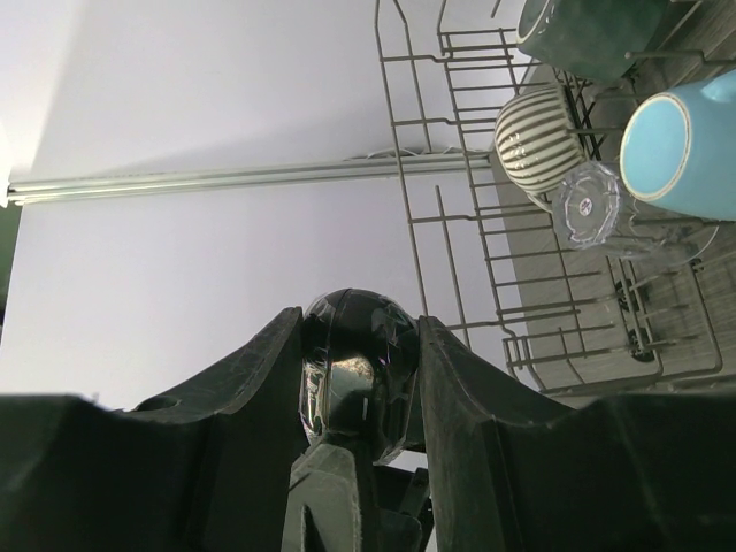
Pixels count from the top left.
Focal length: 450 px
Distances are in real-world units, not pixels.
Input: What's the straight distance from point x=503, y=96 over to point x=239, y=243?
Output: 54.4cm
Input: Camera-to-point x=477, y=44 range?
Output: 58.3cm
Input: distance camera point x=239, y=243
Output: 86.1cm
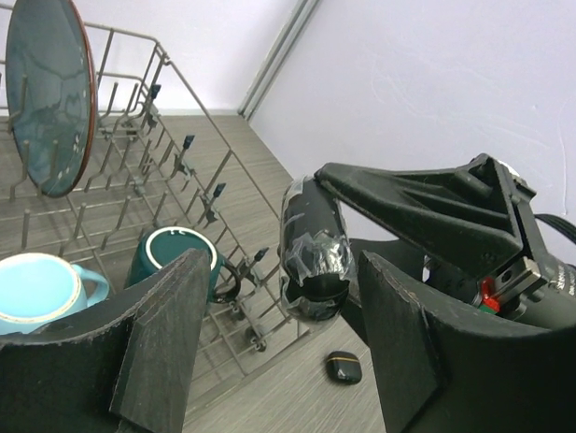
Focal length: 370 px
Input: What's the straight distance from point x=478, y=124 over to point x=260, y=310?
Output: 44.9cm
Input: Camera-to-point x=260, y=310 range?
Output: 51.4cm
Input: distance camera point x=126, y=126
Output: 57.4cm
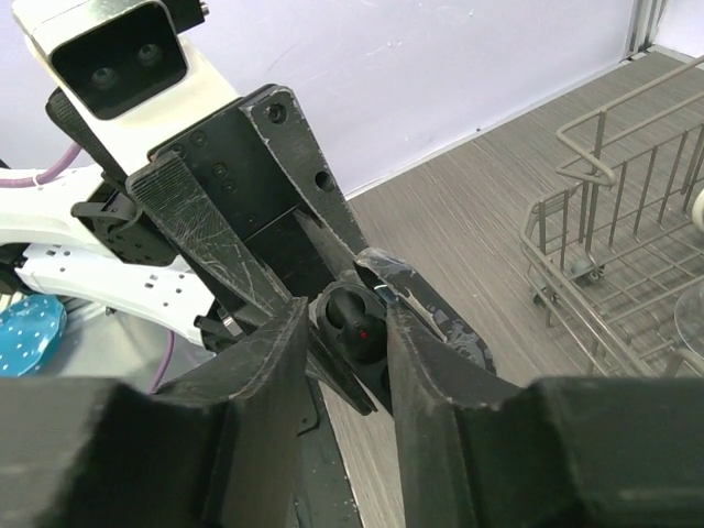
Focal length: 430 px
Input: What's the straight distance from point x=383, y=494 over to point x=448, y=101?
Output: 59.7cm
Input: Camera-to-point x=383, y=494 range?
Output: 41.4cm
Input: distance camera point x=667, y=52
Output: 68.8cm
